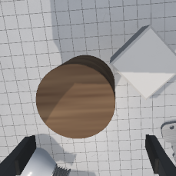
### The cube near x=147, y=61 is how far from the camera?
Depth: 10.8 centimeters.

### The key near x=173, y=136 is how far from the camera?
Depth: 15.3 centimeters.

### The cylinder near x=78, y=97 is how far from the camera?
Depth: 11.0 centimeters.

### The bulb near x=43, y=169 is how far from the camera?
Depth: 15.7 centimeters.

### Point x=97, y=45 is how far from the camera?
Depth: 14.3 centimeters.

